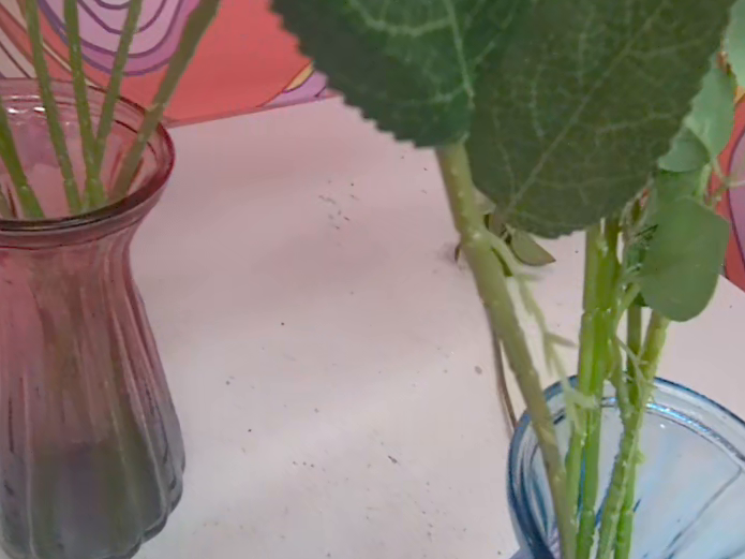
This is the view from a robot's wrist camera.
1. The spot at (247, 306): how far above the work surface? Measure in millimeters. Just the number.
0
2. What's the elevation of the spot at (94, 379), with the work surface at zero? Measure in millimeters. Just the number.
124
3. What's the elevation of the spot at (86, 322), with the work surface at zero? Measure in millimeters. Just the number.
153
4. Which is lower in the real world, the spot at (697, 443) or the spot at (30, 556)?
spot at (30, 556)
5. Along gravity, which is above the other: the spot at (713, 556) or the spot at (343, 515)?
spot at (713, 556)
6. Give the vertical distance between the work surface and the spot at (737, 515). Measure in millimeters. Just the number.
200
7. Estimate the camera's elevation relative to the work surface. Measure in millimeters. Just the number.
377
